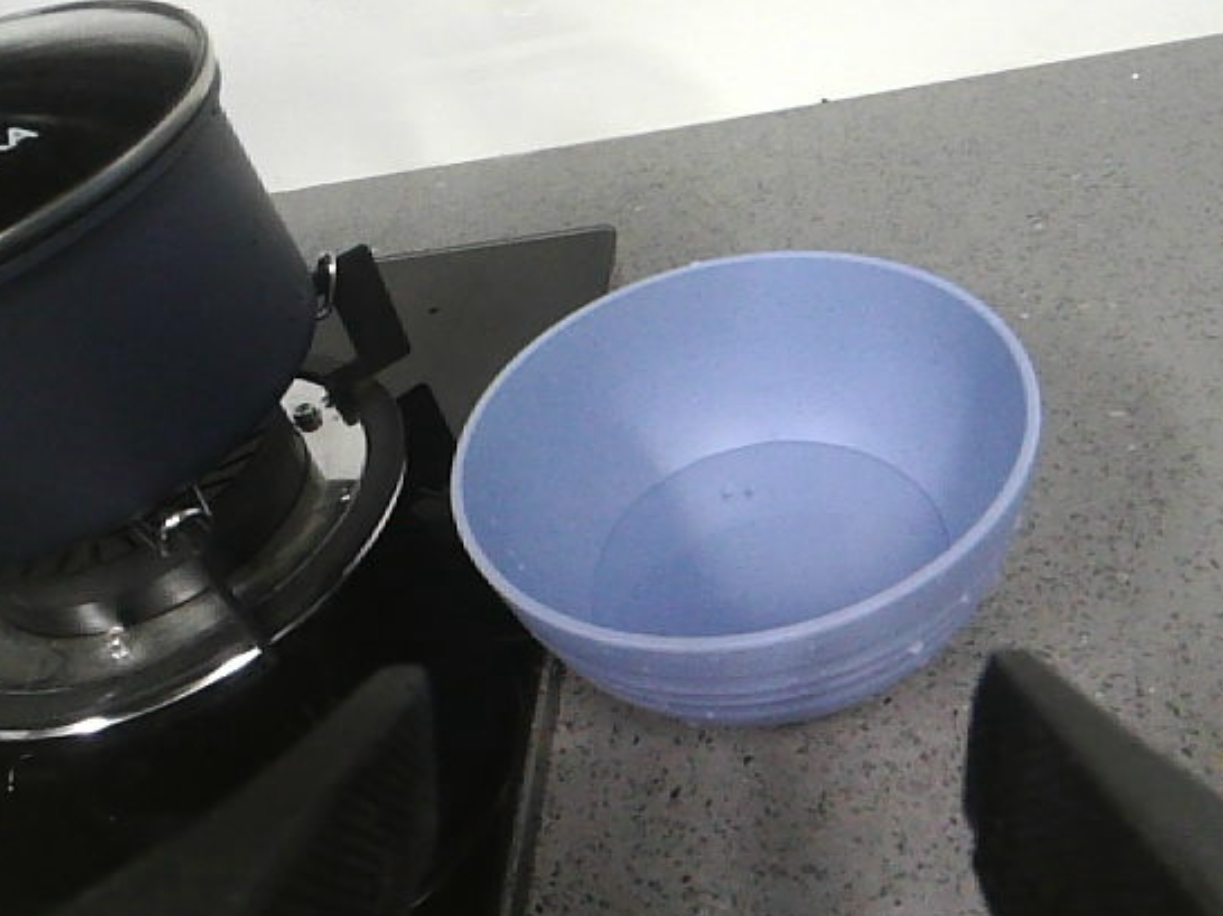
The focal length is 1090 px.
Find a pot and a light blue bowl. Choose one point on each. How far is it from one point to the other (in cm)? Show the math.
Pot: at (151, 298), depth ≈ 27.9 cm
Light blue bowl: at (738, 489), depth ≈ 34.5 cm
Gap across the image ≈ 15.9 cm
Depth gap = 34.5 − 27.9 = 6.6 cm
Total distance = √(gap across the image² + depth gap²) = √(15.9² + 6.6²) = 17.2 cm
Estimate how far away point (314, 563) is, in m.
0.356
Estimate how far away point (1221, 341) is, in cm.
37.5
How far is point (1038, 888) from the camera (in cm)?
9.7
